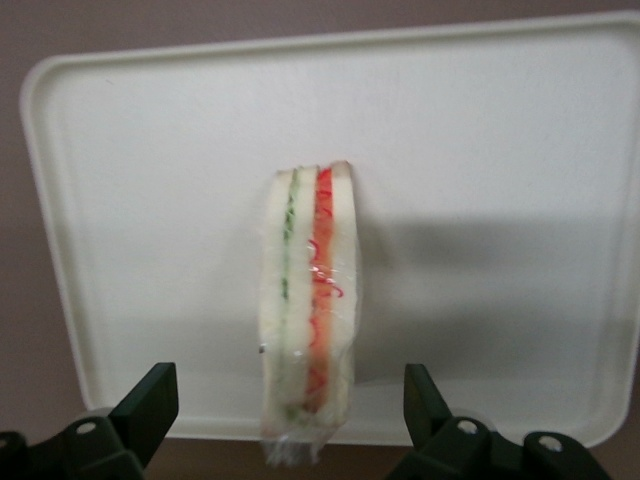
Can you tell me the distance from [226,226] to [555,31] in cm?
22.2

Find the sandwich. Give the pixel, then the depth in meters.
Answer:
(307,301), 0.189 meters

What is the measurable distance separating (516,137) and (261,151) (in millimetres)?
152

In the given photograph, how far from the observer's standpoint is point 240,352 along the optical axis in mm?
277

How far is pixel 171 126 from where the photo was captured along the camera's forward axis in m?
0.244

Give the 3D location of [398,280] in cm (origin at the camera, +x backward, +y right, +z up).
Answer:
(-25.3, 4.9, -2.3)

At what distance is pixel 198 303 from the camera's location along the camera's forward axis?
27.1 centimetres

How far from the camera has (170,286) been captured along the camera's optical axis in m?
0.270

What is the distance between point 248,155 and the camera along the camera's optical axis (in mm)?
243

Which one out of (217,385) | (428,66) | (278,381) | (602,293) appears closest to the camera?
(278,381)

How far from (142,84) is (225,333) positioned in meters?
0.172

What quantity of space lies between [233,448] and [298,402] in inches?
6.44

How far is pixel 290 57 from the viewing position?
0.747ft

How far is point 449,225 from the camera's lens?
0.791ft

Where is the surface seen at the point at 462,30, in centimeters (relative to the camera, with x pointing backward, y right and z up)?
(-21.5, 7.8, 12.0)

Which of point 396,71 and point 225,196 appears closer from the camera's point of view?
point 396,71

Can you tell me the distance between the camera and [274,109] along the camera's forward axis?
0.772 feet

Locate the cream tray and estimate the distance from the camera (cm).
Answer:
(480, 150), 22.9 cm

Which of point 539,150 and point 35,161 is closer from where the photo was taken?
point 539,150
